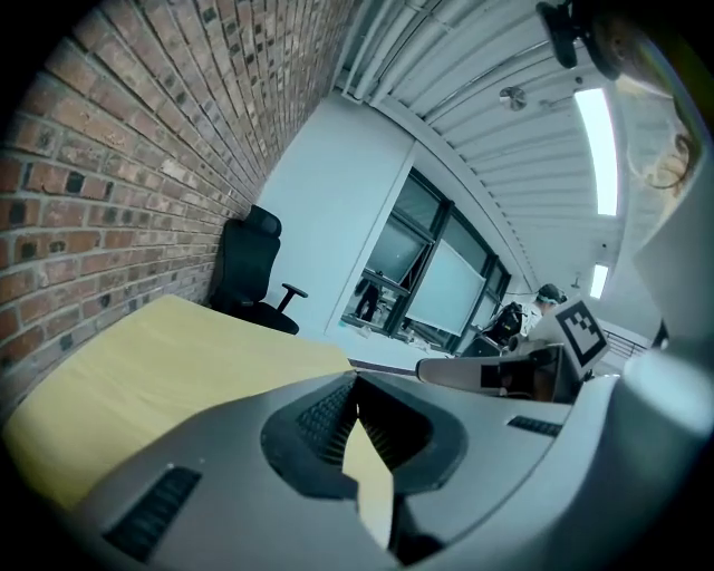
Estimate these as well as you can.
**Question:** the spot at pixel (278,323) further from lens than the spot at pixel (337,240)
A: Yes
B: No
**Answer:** B

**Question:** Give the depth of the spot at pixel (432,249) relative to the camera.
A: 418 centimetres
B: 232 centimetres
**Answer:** B

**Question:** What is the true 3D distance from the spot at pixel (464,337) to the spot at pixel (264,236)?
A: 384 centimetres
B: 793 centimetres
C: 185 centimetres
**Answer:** A

